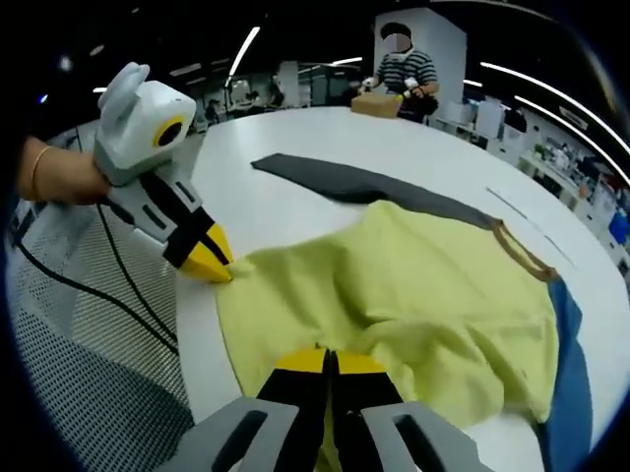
What distance is pixel (211, 168) from the camera at? [centimeters] -> 40.0 cm
Figure out the depth difference between pixel (222, 116) and the closer pixel (425, 154)
[centimeters] -> 316.7 cm
Taking pixel (253, 225) as the closer one, how much farther is pixel (358, 112)? [centimeters] -> 79.7 cm
Now find how far pixel (208, 239) is from pixel (465, 400). [centimeters] -> 23.7 cm
